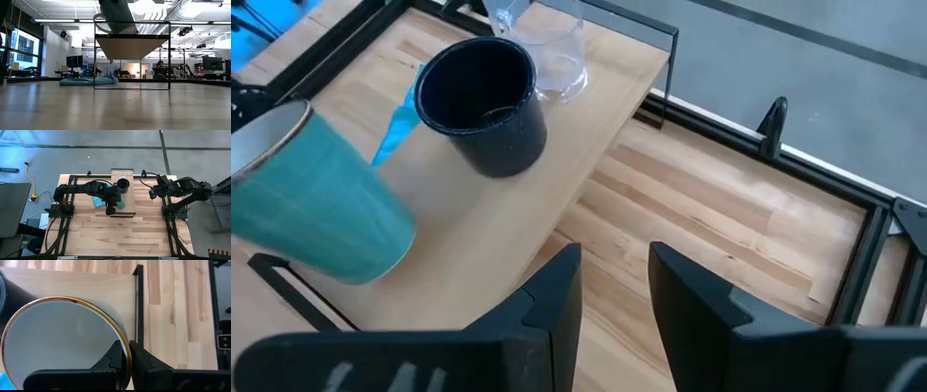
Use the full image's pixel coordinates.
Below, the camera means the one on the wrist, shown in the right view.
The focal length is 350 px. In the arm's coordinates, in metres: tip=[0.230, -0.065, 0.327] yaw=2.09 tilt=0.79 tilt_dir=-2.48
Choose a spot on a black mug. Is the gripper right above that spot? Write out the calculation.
Black mug: at (480, 103)
Spot straight below the gripper: (634, 330)
Gap right in the picture ≈ -0.139 m
Gap up in the picture ≈ 0.198 m
Picture right, in the arm's axes = (cos(yaw), sin(yaw)) = (cos(2.09), sin(2.09)) = (-0.496, 0.868)
Picture up, in the arm's axes = (-sin(yaw), cos(yaw)) = (-0.868, -0.496)
Move = gap right * picture right + gap up * picture up = -0.139 * (-0.496, 0.868) + 0.198 * (-0.868, -0.496) = (-0.103, -0.219) m
New position = tip + move = (0.230, -0.065) + (-0.103, -0.219) = (0.127, -0.284) m
Distance to move = sqrt((-0.103)^2 + (-0.219)^2) = 0.242 m
Lined up (within 0.02 m)? 0.242 >= 0.02, so no
